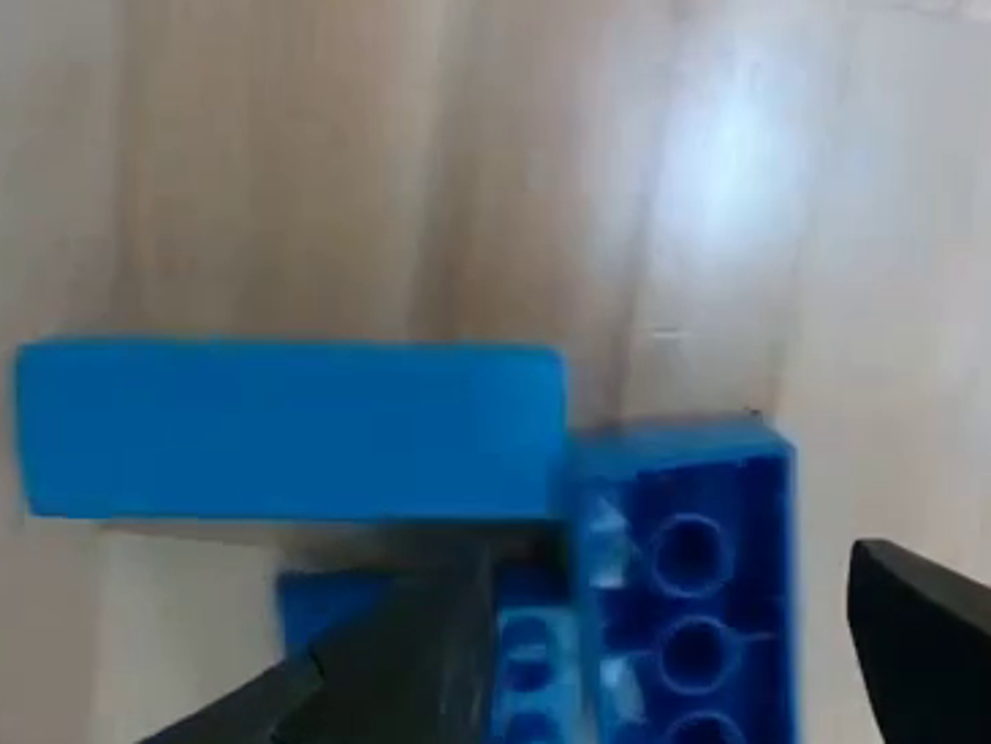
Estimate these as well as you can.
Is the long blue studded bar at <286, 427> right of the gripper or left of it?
Left, I think.

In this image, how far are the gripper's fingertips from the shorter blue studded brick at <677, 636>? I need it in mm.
Roughly 24 mm.

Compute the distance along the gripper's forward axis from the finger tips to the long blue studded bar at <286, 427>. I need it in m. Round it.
Approx. 0.02 m.

